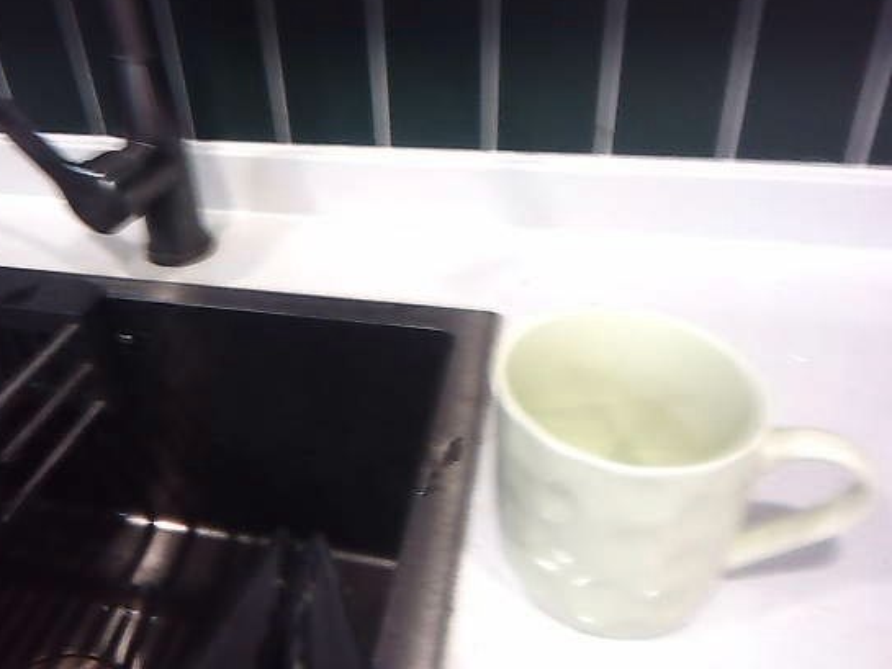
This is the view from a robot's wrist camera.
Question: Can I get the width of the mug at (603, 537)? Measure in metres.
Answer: I'd say 0.108m.

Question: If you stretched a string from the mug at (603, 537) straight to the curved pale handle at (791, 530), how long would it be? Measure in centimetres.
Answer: Estimated: 7.9cm.

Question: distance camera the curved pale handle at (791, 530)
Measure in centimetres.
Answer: Looks like 26.8cm.

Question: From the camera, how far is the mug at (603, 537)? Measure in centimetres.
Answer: Roughly 24.3cm.

